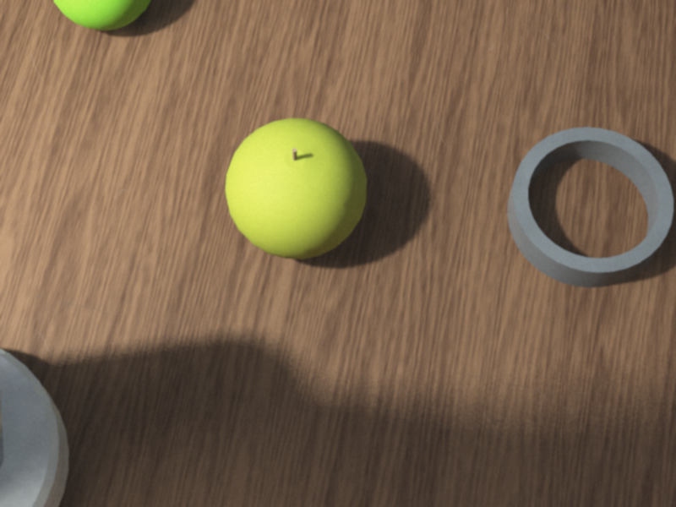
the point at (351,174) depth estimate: 67.5 centimeters.
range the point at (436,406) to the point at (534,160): 15.8 centimeters.
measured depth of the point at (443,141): 75.3 centimeters.
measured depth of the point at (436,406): 68.8 centimeters.
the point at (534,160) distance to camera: 72.2 centimeters.
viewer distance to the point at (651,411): 68.8 centimeters.
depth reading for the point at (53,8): 78.8 centimeters.
